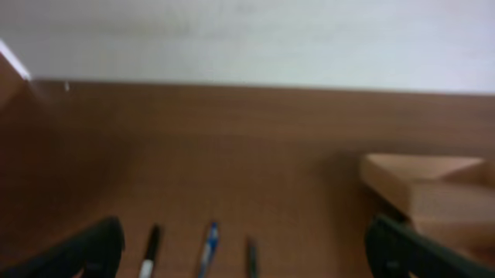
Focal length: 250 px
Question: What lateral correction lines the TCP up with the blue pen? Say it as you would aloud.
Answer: two inches left

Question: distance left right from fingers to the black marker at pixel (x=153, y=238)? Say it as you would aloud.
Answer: five inches left

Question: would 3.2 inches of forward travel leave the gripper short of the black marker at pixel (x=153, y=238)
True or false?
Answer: true

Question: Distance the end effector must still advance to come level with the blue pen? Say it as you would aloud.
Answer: seven inches

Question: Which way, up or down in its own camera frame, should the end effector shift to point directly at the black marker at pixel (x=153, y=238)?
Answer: down

